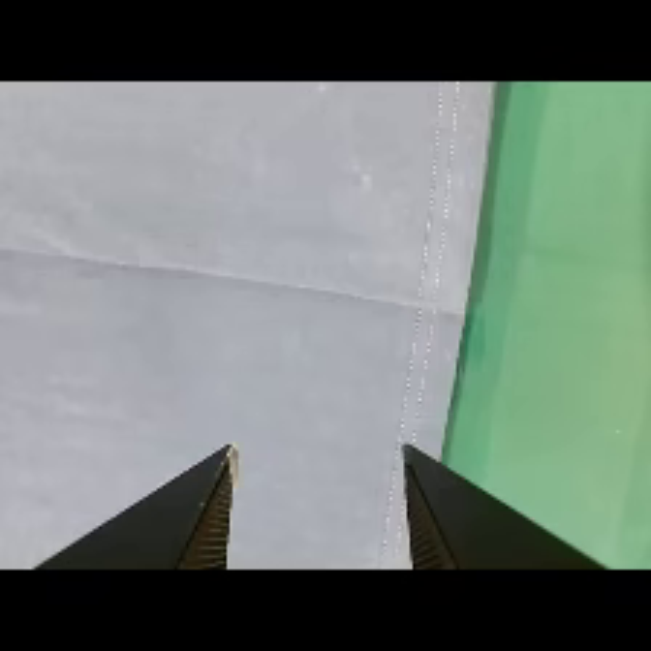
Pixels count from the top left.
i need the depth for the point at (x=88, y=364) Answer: It's roughly 29 centimeters from the lens.
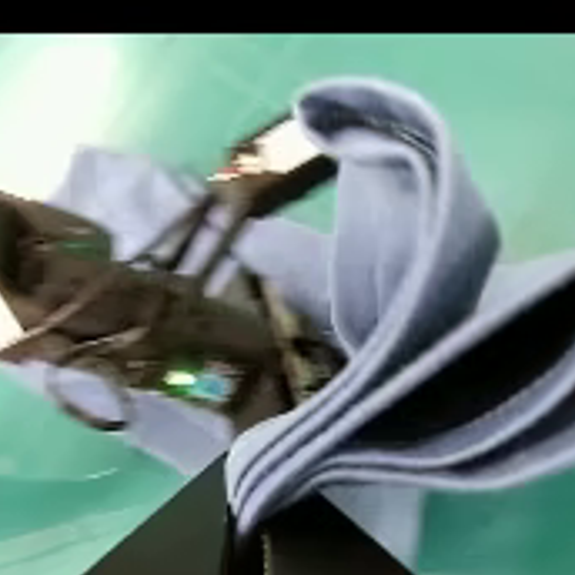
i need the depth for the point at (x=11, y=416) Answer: It's roughly 51 centimeters from the lens.
